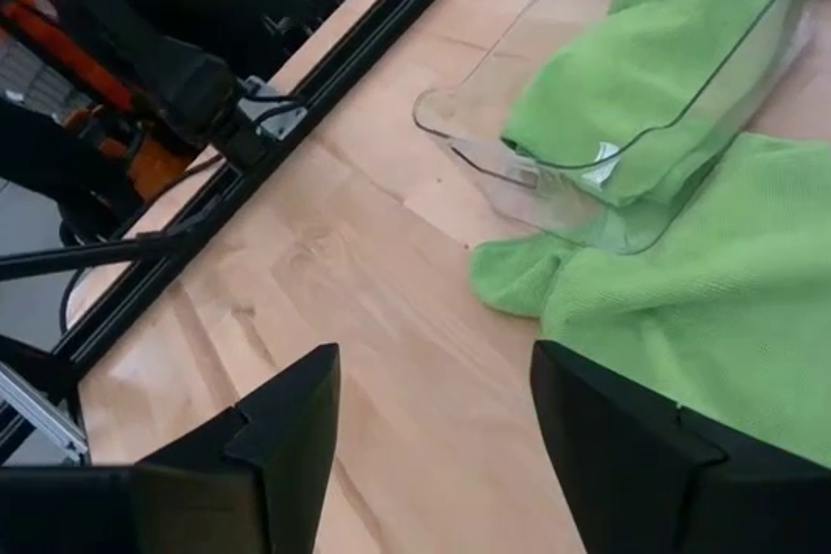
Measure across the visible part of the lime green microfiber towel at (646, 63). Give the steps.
Physical size: about 12.8 cm
Endpoints: (597, 24), (733, 133)
Size in pixels = sqrt((733 - 597)^2 + (133 - 24)^2) = 174 px
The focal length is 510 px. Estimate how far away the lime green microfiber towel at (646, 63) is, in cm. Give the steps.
Depth = focal length * physical size / size in pixels = 510 * 12.8 / 174 = 37.5 cm
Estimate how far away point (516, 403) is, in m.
0.334
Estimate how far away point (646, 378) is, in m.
0.276
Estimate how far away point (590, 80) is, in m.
0.367
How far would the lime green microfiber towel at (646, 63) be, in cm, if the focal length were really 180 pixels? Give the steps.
Depth = focal length * physical size / size in pixels = 180 * 12.8 / 174 = 13.2 cm
